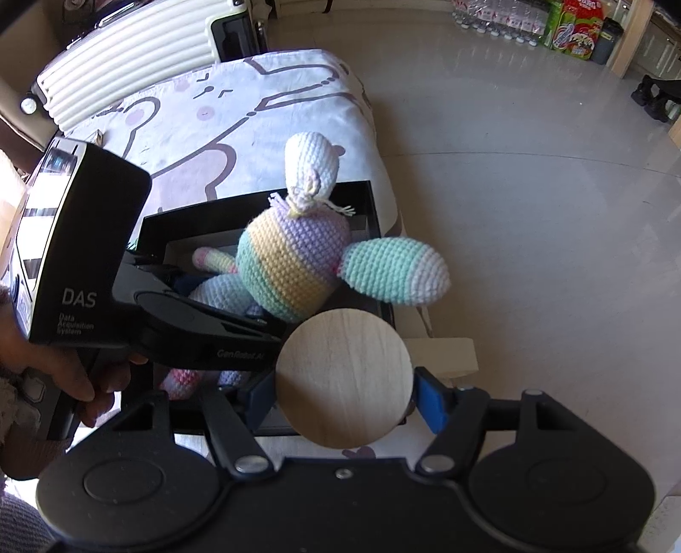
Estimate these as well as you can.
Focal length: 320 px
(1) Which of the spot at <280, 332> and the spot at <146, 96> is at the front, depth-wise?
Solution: spot at <280, 332>
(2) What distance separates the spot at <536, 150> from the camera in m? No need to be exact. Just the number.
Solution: 0.56
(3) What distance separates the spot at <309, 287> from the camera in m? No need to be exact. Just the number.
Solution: 0.20
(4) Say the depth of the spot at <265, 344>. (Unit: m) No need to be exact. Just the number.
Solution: 0.16
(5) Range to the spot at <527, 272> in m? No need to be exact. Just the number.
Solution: 0.46
